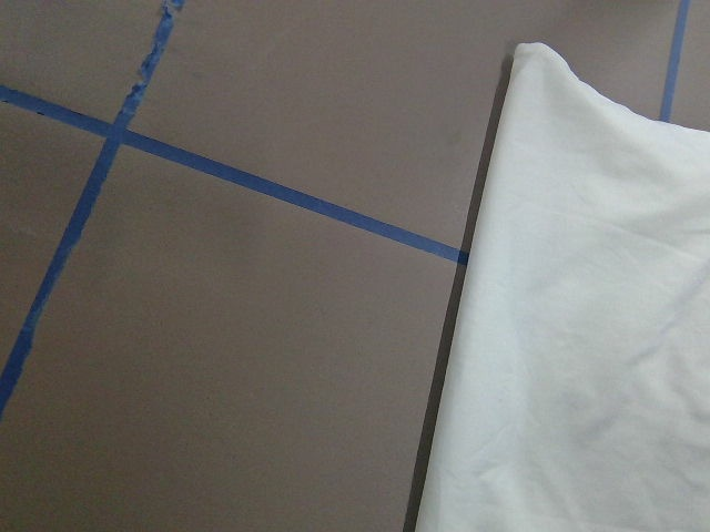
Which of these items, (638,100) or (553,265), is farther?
(638,100)

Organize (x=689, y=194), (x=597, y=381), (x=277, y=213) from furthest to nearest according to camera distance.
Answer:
(x=689, y=194) > (x=597, y=381) > (x=277, y=213)

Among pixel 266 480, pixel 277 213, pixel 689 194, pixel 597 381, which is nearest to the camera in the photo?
pixel 266 480

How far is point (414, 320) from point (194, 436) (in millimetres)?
162

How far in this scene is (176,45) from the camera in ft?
1.179

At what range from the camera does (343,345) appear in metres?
0.349

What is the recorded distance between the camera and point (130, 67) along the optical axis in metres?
0.350

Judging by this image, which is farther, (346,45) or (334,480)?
(346,45)

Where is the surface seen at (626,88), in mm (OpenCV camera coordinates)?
(228, -153, 434)

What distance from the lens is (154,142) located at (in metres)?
0.345

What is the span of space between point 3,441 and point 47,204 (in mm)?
144

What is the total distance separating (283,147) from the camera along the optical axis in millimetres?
363

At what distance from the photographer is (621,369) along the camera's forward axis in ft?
1.262

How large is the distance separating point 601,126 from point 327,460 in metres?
0.337

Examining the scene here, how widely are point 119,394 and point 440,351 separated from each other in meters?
0.211

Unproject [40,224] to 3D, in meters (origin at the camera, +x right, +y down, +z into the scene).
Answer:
(-0.197, -0.028, 0.322)

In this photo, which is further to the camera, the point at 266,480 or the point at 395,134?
the point at 395,134

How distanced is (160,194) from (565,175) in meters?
0.301

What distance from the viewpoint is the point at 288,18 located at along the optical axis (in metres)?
0.380

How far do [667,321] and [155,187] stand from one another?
1.284ft

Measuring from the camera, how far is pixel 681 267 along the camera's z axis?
0.413m

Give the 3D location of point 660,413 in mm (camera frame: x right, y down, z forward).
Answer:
(228, 109, 385)

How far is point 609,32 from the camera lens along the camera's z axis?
0.440 metres
